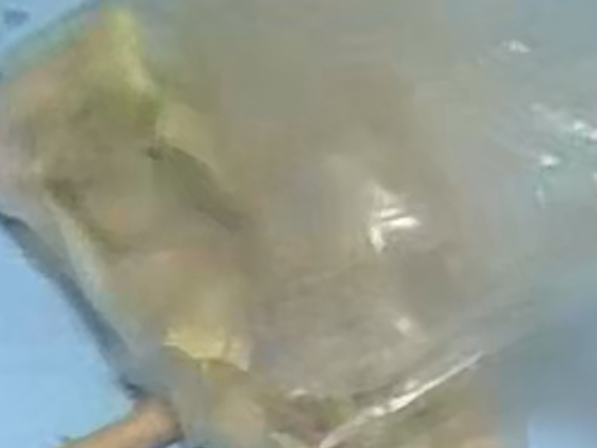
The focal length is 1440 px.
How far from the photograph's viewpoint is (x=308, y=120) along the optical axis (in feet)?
1.879

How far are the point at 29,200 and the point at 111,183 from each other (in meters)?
0.035

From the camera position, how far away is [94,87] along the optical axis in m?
0.560

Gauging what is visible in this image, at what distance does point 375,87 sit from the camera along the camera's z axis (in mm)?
568

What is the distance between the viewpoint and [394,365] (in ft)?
1.745

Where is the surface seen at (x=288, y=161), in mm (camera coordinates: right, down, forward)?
(-4, -25, 572)

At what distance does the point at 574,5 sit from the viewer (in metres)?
0.615

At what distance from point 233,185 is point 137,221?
0.134ft

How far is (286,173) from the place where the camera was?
22.48 inches

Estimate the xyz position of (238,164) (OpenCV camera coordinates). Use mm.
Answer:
(-24, -24, 574)

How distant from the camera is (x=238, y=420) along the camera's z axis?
0.537m

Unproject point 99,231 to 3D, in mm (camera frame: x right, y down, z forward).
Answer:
(-80, 3, 573)

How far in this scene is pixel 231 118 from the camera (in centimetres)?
57.7

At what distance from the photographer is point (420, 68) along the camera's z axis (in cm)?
56.3
